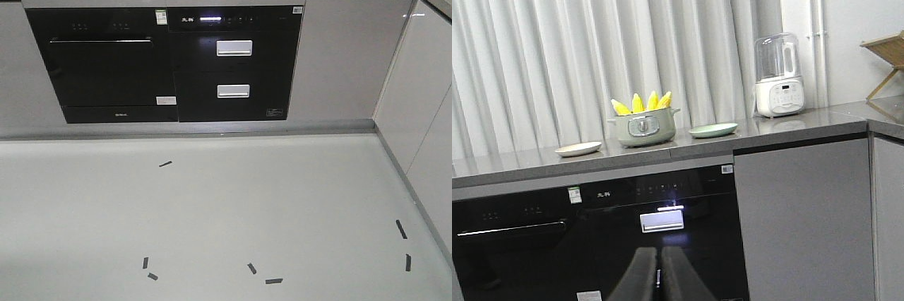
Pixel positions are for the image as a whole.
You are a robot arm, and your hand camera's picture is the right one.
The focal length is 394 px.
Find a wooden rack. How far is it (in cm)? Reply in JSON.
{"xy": [892, 55], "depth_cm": 174.2}
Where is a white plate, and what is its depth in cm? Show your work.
Position in the image: (577, 147)
Edges: (556, 152), (600, 146)
Span in the image = sqrt((600 - 556)^2 + (152 - 146)^2) = 44 px
Physical span ≈ 20.0 cm
Distance = focal length * physical span / span in the image = 394 * 20.0 / 44 = 179.1 cm
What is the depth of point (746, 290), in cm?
157.6
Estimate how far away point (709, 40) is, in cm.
196.0
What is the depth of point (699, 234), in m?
1.531
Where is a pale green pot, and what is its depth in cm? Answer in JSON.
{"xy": [641, 129], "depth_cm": 151.9}
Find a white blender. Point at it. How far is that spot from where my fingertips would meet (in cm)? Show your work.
Where the fingertips would meet: pixel (661, 276), depth ≈ 12.0 cm
White blender: pixel (779, 76), depth ≈ 180.8 cm
Ahead = object depth - fingertip depth = 180.8 - 12.0 = 168.8 cm
Right of the fingertips ≈ 54.3 cm
Down from the fingertips ≈ -49.1 cm
Total distance = sqrt(ahead^2 + right^2 + down^2) = sqrt(168.8^2 + 54.3^2 + (-49.1)^2) = 184.0 cm
